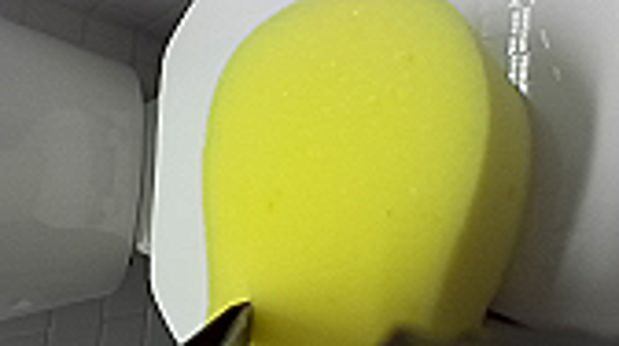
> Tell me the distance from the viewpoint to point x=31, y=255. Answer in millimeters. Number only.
298
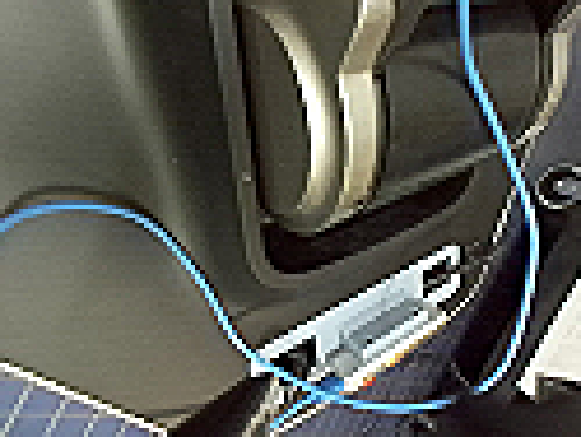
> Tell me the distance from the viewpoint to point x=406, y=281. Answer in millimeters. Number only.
335
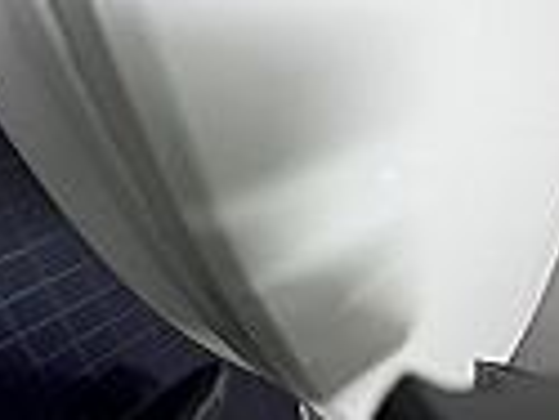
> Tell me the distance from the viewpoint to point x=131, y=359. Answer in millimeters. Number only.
632
